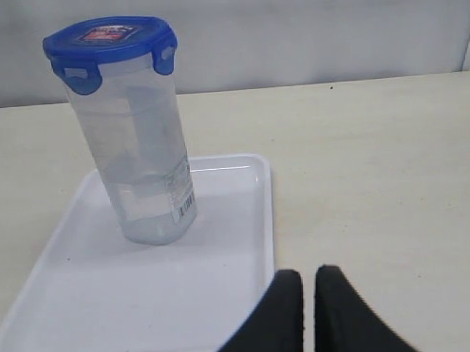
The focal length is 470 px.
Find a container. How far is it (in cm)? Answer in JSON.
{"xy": [114, 62], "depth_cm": 30.5}
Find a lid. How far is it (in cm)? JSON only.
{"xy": [86, 45], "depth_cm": 31.0}
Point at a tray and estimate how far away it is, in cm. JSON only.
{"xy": [105, 302], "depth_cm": 36.7}
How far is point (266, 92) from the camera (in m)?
0.70
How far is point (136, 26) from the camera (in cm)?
34.2
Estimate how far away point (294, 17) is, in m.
0.65
